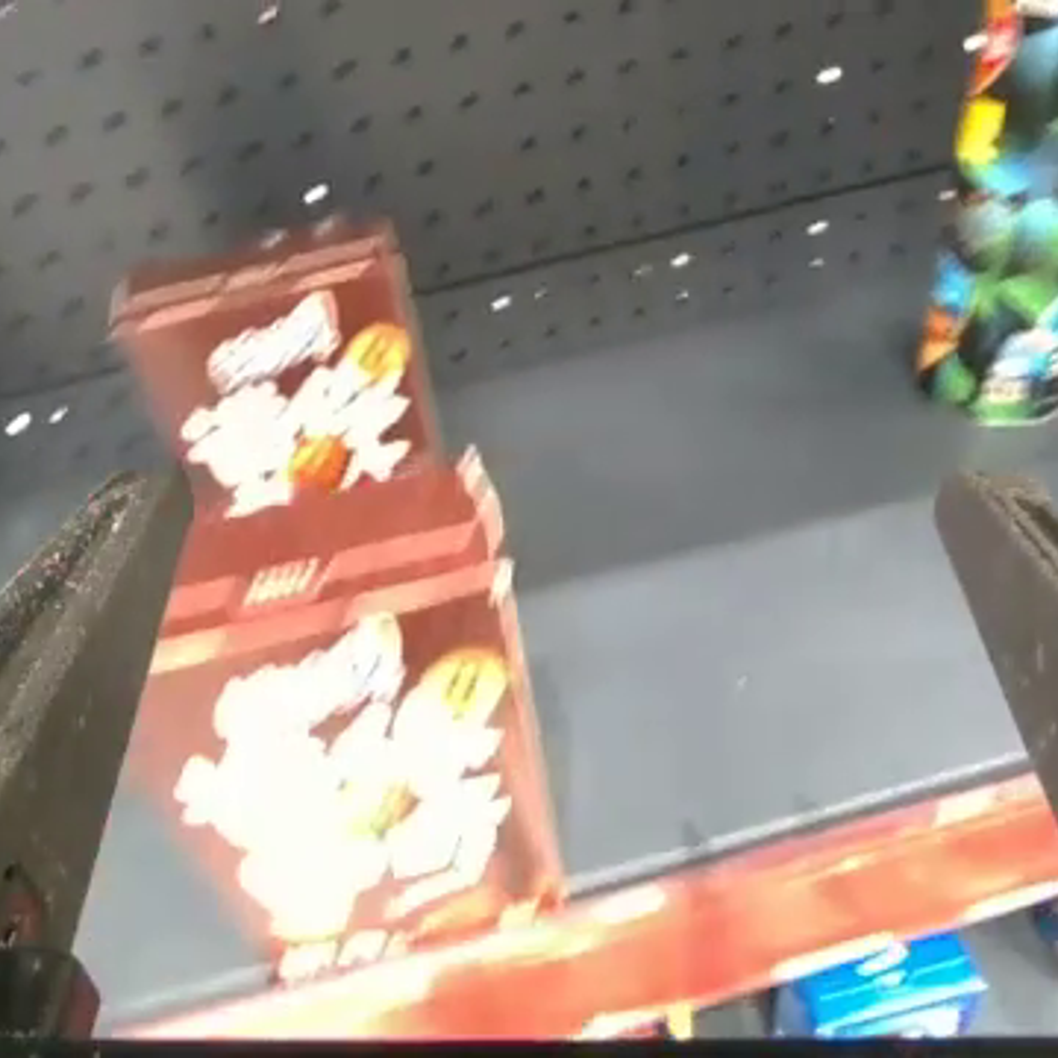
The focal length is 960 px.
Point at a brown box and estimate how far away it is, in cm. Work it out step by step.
Location: (268, 339)
Endpoints: (149, 400), (418, 336)
Span in pixels = √((418 − 149)² + (400 − 336)²) = 277 px
Actual span ≈ 8.8 cm
Distance = focal length × actual span ÷ span in pixels = 960 × 8.8 ÷ 277 = 30.5 cm
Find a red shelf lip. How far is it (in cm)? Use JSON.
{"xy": [695, 938], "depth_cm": 29.5}
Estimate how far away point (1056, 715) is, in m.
0.098
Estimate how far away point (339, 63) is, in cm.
39.3
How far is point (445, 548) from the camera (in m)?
0.199
